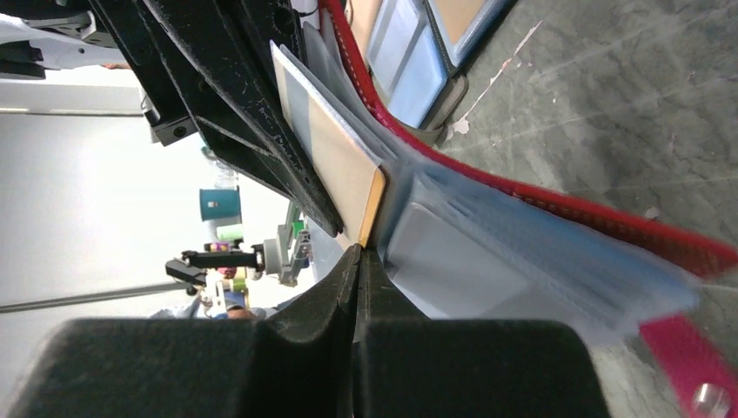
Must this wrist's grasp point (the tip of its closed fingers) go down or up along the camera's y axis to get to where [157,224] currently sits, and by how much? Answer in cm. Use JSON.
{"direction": "down", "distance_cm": 10.2}

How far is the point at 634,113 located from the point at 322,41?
0.132 metres

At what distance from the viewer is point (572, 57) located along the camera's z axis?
0.185 m

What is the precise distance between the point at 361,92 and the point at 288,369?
94mm

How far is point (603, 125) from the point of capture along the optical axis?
0.172 m

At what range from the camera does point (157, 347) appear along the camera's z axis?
0.032 m

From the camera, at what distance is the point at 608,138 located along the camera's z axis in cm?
17.0

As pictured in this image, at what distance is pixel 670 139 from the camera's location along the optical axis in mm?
146

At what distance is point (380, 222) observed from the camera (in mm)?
126

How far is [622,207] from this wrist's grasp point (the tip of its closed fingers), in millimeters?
118

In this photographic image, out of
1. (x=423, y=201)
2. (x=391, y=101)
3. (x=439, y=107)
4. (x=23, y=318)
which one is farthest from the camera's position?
(x=23, y=318)

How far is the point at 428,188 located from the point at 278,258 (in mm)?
1084

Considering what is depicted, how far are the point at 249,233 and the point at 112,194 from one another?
1052 mm

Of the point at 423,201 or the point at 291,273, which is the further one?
the point at 291,273

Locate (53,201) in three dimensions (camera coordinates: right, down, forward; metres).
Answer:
(-2.232, -0.039, 2.585)

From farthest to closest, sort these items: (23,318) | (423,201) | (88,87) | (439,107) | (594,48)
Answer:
(88,87) > (23,318) > (439,107) > (594,48) > (423,201)

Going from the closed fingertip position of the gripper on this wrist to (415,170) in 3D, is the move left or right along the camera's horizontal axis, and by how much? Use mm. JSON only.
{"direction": "right", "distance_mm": 17}

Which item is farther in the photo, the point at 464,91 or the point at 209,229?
the point at 209,229

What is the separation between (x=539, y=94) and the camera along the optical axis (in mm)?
206

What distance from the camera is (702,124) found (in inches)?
5.32

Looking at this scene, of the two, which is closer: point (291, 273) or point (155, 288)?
point (291, 273)

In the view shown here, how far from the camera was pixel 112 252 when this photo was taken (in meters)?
2.548

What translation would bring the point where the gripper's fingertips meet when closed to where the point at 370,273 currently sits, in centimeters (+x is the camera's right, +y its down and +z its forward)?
(0.4, 0.0, -3.9)

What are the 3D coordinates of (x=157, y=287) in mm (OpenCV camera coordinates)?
(-1490, 548, 2553)

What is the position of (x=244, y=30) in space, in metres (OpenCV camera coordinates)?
(-0.047, -0.063, 0.133)

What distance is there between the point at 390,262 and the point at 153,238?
9.692ft

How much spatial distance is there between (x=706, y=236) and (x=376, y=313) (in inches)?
5.26
